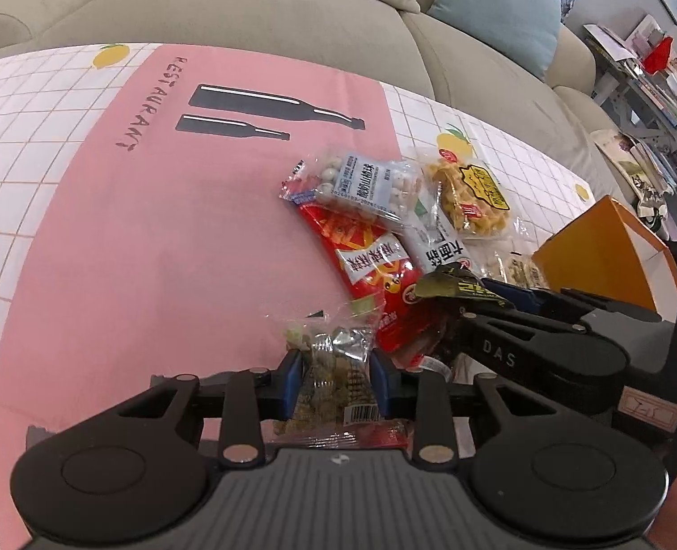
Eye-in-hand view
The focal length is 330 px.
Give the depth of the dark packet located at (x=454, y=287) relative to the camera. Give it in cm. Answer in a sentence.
The distance from the camera to the dark packet located at (x=454, y=287) is 17.5 centimetres.

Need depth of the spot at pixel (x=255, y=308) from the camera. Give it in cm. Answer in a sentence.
Measured from the camera, the spot at pixel (x=255, y=308) is 19.5 centimetres away.

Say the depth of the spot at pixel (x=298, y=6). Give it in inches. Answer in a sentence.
From the lens, the spot at pixel (x=298, y=6) is about 17.3 inches away.

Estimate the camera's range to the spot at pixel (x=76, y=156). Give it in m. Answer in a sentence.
The distance from the camera to the spot at pixel (x=76, y=156) is 0.194 metres.

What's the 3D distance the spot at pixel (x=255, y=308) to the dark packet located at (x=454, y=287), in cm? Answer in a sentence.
The straight-line distance between the spot at pixel (x=255, y=308) and the dark packet located at (x=454, y=287) is 11.5 centimetres.

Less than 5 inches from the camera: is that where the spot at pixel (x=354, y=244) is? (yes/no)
no

